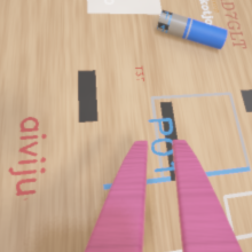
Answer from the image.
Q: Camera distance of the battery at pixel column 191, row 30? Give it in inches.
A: 9.5 inches
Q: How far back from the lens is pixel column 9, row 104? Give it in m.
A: 0.231 meters
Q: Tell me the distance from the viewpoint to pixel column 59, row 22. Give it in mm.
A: 258 millimeters
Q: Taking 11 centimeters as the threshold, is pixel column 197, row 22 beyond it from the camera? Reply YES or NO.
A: YES
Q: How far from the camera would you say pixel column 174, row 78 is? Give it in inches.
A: 9.6 inches
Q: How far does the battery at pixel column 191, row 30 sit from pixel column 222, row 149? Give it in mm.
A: 120 millimeters
